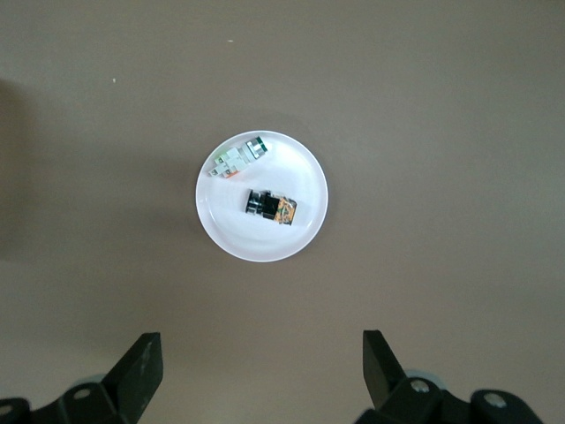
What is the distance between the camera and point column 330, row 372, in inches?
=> 21.3 in
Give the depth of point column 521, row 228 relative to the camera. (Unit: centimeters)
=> 50.5 cm
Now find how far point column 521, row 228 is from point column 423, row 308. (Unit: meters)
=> 0.188 m
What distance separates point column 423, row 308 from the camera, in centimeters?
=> 52.5 cm
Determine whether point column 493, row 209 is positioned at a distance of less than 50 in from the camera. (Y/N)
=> Y
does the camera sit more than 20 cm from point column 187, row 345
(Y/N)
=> Y
